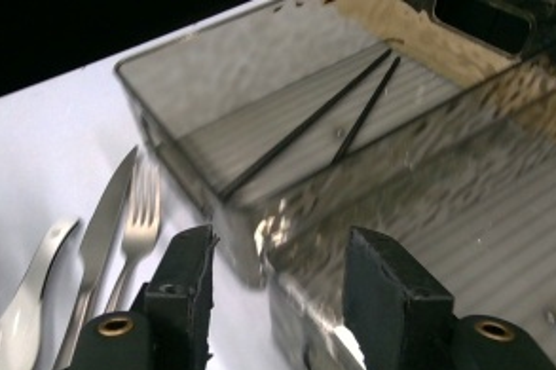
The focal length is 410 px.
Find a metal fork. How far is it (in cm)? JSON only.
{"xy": [143, 222], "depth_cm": 27.8}
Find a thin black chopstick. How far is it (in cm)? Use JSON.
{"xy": [285, 143], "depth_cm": 31.1}
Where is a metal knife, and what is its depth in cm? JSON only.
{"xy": [103, 224], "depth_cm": 28.0}
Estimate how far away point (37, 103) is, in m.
0.380
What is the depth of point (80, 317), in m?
0.238
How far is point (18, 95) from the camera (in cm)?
39.0
